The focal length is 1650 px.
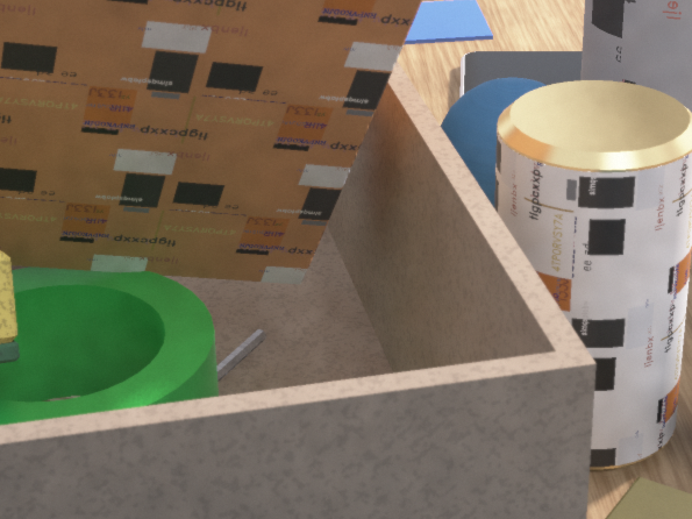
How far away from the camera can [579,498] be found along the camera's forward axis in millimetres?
434

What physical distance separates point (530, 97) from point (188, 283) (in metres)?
0.197

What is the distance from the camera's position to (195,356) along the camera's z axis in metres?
0.550

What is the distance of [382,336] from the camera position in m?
0.641

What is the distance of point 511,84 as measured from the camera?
707 millimetres

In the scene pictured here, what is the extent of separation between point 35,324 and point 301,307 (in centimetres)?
12.0

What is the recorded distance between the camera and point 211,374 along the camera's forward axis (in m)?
0.558

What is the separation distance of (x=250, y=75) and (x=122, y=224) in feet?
0.297

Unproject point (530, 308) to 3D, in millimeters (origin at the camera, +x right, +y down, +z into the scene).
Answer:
(49, 13, 438)

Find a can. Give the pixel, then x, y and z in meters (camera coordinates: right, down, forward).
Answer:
(608, 240), at (0.083, -0.006, 0.527)

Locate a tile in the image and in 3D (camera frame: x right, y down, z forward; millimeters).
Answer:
[449, 22], at (59, -136, 953)

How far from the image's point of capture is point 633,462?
1.878 ft

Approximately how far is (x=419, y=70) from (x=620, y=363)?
0.377 m

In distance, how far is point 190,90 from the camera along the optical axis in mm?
517

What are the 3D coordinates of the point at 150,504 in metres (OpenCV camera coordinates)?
(-0.048, 0.060, 0.406)

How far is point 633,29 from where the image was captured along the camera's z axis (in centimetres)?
72.4
